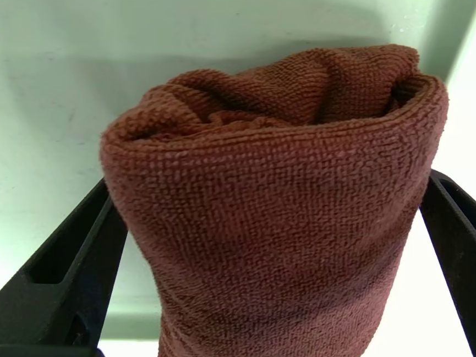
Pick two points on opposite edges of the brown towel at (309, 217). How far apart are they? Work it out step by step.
True size ~ 6.8 cm
Endpoints: (140, 248), (421, 197)
Apparent size = sqrt((421 - 140)**2 + (248 - 197)**2) = 286 px
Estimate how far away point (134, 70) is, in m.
0.12
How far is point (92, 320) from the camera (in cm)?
8.2
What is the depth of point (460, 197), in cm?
9.8
